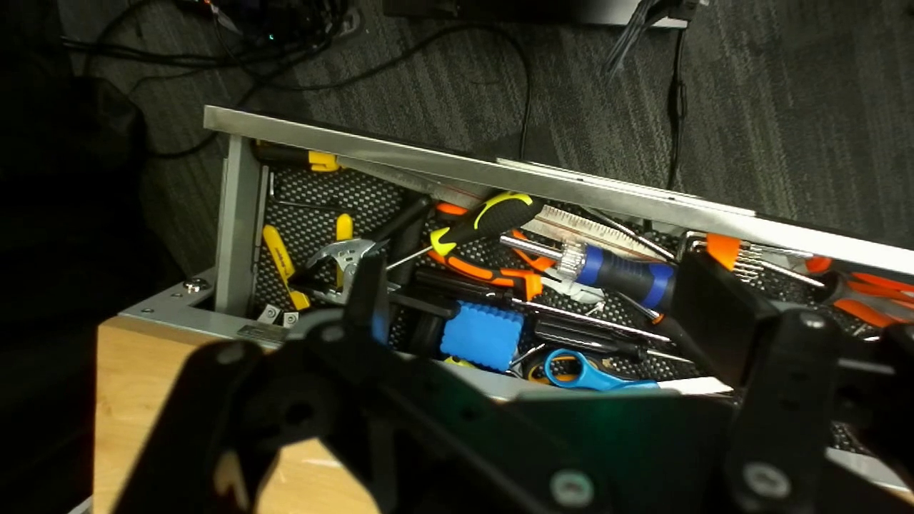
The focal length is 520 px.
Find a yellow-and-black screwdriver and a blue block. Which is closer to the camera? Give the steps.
Yellow-and-black screwdriver: at (509, 209), depth ~ 41.0 cm
Blue block: at (480, 338), depth ~ 46.1 cm
Depths: 41.0 < 46.1
Closer: yellow-and-black screwdriver
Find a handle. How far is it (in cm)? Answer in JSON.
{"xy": [643, 280], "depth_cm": 44.4}
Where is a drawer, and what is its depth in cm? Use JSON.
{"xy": [214, 304], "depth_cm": 46.6}
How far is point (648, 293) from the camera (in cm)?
44.8
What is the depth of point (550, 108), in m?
1.06
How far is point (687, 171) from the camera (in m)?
1.03
